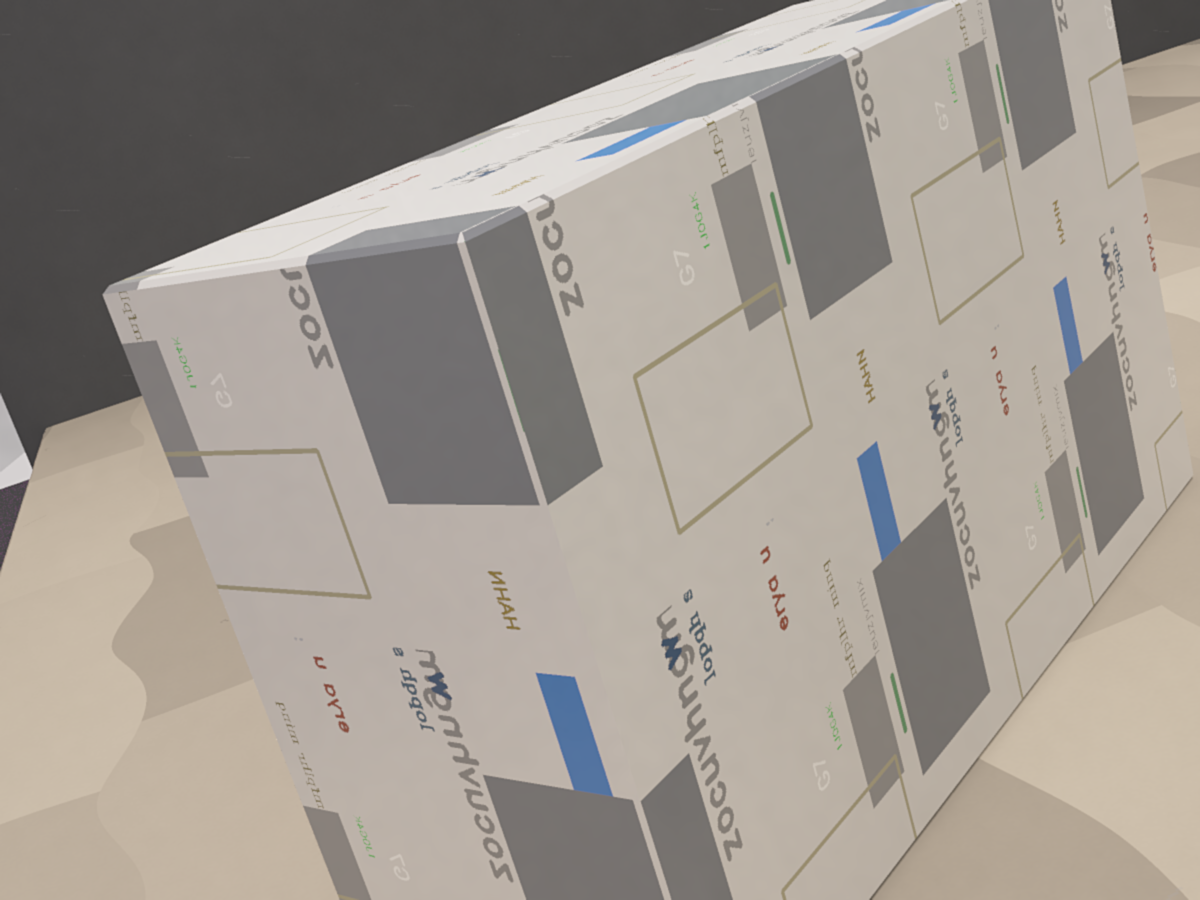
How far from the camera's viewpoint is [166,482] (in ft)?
1.70

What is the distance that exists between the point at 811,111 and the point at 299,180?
503mm

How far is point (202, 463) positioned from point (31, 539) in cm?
33.5

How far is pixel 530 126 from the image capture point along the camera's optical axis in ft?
0.75

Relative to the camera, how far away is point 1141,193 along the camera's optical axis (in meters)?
0.28

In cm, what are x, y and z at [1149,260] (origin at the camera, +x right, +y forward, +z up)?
(10.0, 28.2, 3.5)

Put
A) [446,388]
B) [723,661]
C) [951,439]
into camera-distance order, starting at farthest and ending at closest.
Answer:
[951,439], [723,661], [446,388]

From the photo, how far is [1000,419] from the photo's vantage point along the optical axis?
9.26 inches

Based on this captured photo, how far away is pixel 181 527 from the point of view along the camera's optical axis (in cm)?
46.2

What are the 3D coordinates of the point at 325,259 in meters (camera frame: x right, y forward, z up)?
(-0.029, 0.162, 0.020)

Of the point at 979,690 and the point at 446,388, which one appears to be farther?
the point at 979,690

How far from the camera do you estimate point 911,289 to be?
0.705ft

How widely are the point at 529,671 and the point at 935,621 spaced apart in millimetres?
74

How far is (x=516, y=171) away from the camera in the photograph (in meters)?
0.18

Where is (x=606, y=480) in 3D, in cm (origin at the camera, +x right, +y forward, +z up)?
(0.1, 16.4, -0.3)

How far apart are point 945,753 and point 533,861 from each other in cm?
6.8

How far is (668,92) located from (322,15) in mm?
475

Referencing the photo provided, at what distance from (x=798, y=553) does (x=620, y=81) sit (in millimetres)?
99

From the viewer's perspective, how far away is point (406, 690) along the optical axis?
185 millimetres

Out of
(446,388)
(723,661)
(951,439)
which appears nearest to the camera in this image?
(446,388)

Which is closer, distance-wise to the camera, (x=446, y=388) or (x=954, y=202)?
(x=446, y=388)

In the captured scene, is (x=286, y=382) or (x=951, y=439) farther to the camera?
(x=951, y=439)

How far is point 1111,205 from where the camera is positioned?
26.9 centimetres
